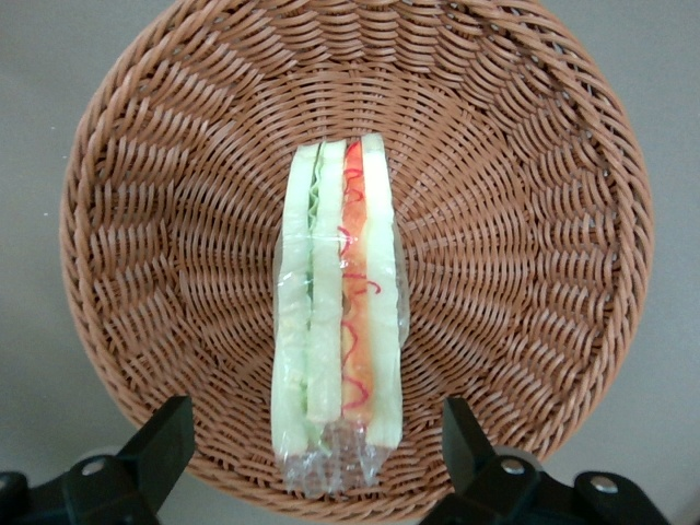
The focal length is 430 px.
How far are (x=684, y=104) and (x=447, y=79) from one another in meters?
0.138

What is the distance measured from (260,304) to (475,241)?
132 millimetres

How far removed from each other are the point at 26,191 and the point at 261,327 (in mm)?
168

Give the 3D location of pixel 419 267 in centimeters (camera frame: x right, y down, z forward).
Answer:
(3.8, 0.0, 24.6)

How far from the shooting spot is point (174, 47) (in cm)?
19.2

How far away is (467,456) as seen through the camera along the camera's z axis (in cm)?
11.5

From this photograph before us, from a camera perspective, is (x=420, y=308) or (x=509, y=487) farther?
(x=420, y=308)

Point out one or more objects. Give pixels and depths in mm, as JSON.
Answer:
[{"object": "sandwich", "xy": [334, 295], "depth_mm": 171}, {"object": "basket", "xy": [525, 219], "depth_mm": 243}]

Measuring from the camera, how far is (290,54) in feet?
0.726

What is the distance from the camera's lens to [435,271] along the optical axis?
24.6 cm

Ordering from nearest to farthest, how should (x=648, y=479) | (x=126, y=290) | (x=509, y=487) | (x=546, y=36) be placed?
(x=509, y=487)
(x=546, y=36)
(x=126, y=290)
(x=648, y=479)

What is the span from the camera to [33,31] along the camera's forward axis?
24.1 cm

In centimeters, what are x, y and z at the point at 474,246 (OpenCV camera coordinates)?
(6.9, -1.2, 24.3)

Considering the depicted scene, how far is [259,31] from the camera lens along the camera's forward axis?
0.203m

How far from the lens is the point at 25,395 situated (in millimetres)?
293

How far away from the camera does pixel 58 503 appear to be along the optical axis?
97 mm

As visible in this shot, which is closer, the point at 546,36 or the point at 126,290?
the point at 546,36
